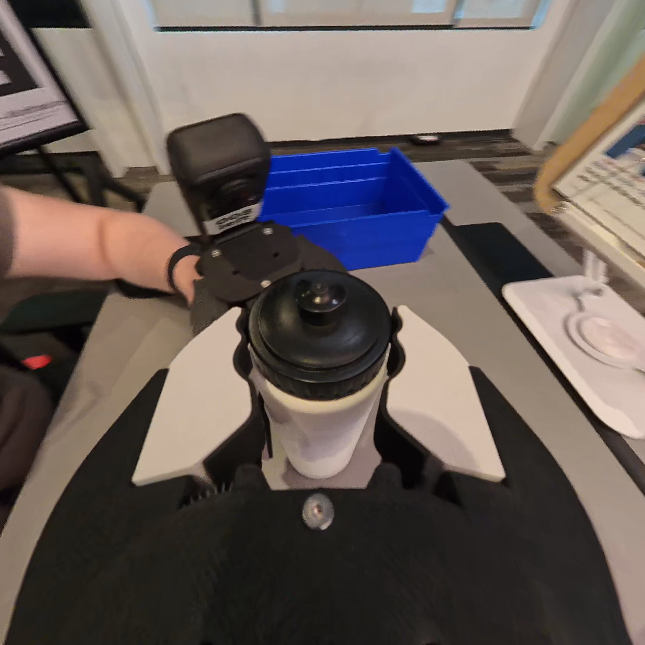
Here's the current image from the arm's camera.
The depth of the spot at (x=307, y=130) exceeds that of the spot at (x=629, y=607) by 229.3 centimetres.
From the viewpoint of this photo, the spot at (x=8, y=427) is 33.0 centimetres away.
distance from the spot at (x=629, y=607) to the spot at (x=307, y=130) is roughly 306.2 centimetres
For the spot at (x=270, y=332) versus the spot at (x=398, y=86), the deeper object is the spot at (x=398, y=86).
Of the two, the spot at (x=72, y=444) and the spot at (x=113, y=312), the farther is the spot at (x=113, y=312).
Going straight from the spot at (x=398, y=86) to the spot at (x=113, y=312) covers 301.3 centimetres.
